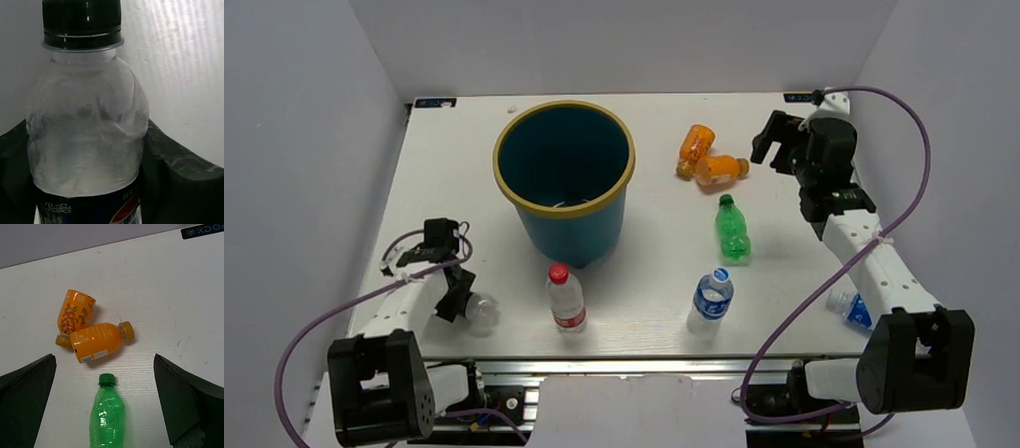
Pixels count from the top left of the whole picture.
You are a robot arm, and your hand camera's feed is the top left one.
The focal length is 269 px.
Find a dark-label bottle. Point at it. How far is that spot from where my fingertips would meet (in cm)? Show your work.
Where the fingertips would meet: pixel (90, 118), depth ≈ 14.9 cm
Dark-label bottle: pixel (85, 147), depth ≈ 9.2 cm
Forward = object depth - fingertip depth = 9.2 - 14.9 = -5.7 cm
Right of the fingertips ≈ 0.0 cm
Down from the fingertips ≈ 0.4 cm
Distance = √(forward² + right² + down²) = √((-5.7)² + 0.0² + 0.4²) = 5.7 cm
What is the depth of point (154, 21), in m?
0.136
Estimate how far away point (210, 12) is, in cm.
13.5
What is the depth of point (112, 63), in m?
0.098
